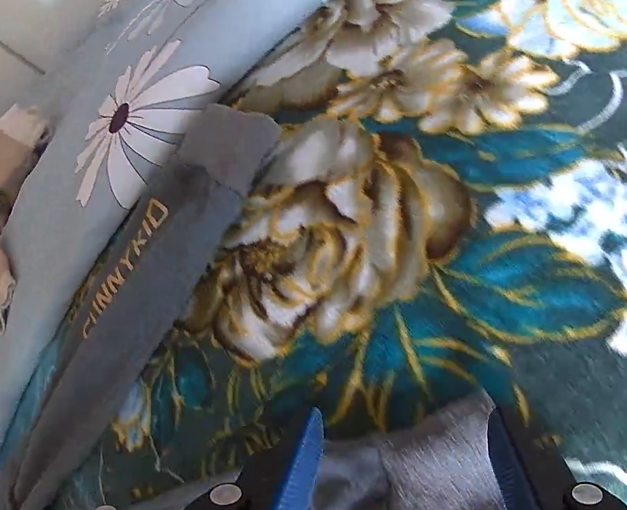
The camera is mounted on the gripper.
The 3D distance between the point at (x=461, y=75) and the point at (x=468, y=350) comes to 0.18 m.
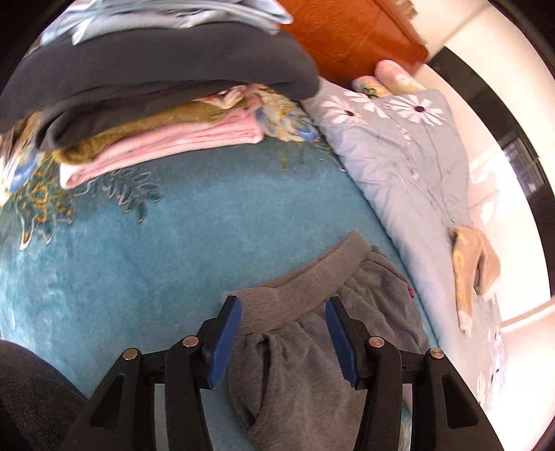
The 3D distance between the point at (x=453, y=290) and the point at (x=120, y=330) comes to 0.63 m.
